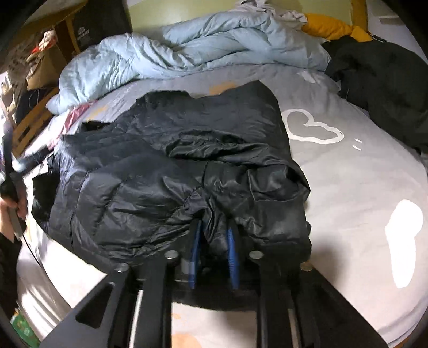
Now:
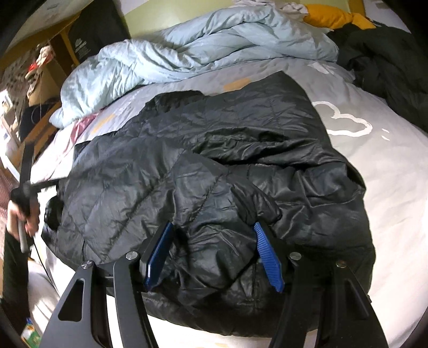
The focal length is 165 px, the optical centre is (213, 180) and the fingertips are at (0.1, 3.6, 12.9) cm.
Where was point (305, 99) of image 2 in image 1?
[272, 108]
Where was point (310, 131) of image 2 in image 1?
[267, 136]
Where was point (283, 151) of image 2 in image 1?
[237, 153]
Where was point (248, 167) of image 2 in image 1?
[206, 163]
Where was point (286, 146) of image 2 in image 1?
[239, 148]
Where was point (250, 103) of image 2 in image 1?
[222, 108]
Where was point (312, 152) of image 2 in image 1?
[260, 155]
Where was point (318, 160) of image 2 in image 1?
[264, 162]
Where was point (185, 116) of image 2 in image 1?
[168, 116]
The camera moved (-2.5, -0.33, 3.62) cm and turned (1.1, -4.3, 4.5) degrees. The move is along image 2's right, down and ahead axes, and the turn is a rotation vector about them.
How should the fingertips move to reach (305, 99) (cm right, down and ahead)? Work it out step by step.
Match in image 1: (272, 108)
Lens distortion: too large to triangulate
Depth ~ 16.3 cm
Right of the camera ~ 11.5 cm
Down from the camera ~ -9.9 cm
From the fingertips = (right, down, depth) - fingertips = (11.5, -9.9, 16.3) - (0.1, 3.6, 12.9) = (11.4, -13.5, 3.4) cm
Between the fingers? no
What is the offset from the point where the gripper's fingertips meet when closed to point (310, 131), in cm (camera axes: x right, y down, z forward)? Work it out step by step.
Match in image 1: (267, 136)
Lens distortion: too large to triangulate
Depth ~ 14.1 cm
Right of the camera ~ 9.8 cm
Down from the camera ~ -5.0 cm
From the fingertips = (right, down, depth) - fingertips = (9.8, -5.0, 14.1) - (0.1, 3.6, 12.9) = (9.7, -8.6, 1.2) cm
Between the fingers? no
